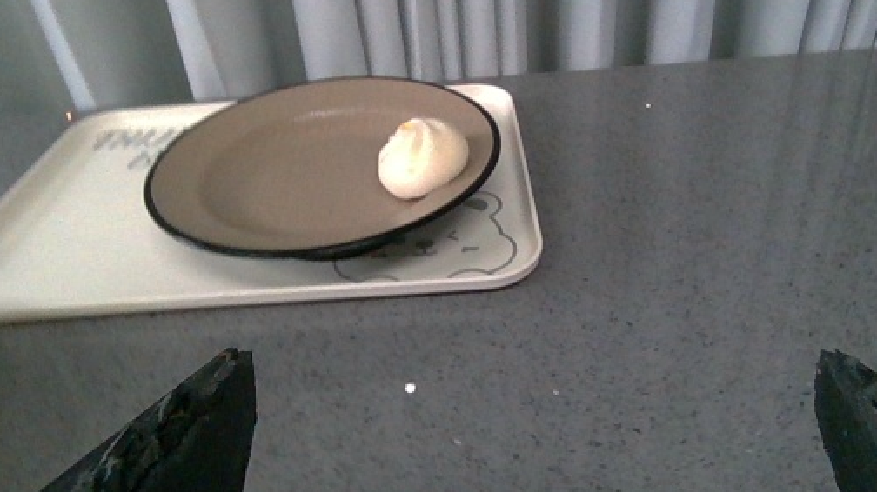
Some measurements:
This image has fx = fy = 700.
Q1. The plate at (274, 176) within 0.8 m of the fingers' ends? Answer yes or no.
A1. yes

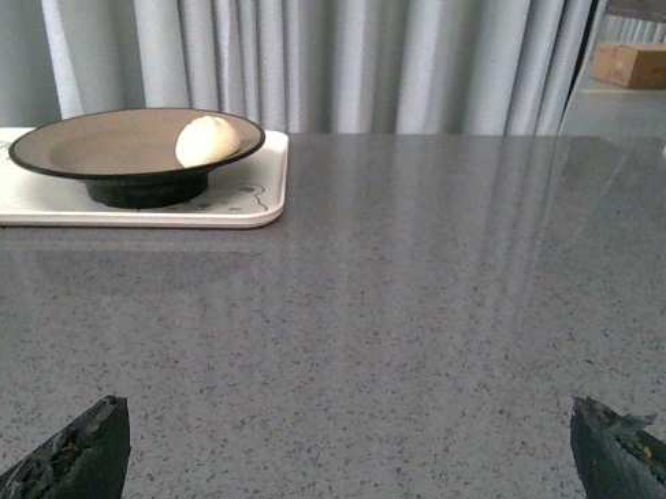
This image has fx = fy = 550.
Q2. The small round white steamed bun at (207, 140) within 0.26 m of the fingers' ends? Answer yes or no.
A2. no

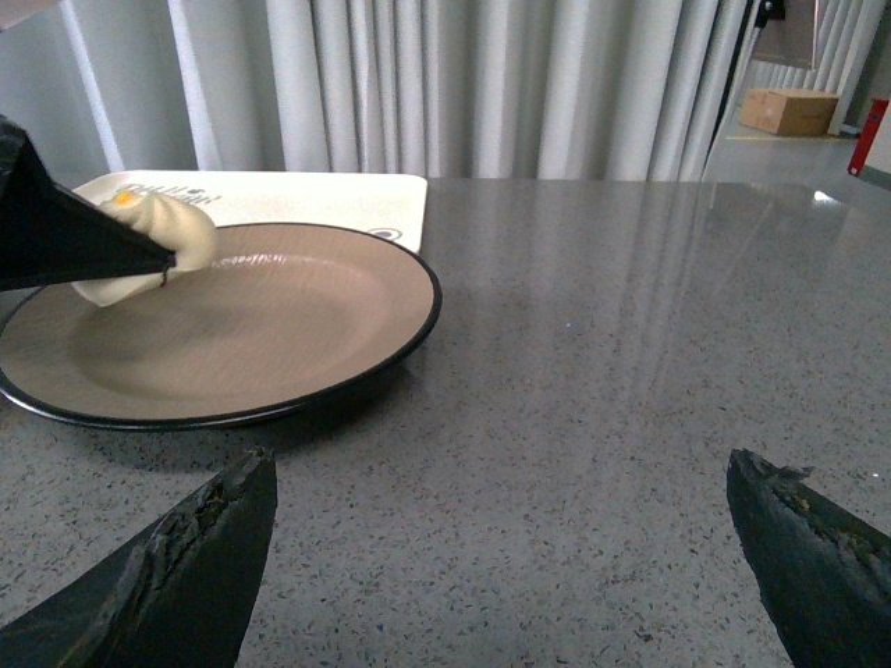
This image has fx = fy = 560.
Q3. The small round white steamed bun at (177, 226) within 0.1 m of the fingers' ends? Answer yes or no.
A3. no

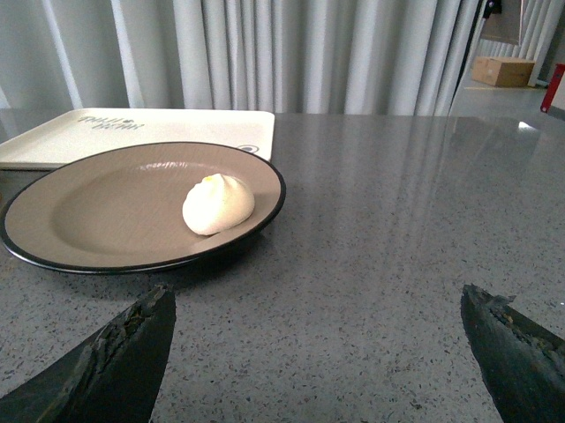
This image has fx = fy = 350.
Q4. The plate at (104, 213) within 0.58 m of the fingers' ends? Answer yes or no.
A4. yes

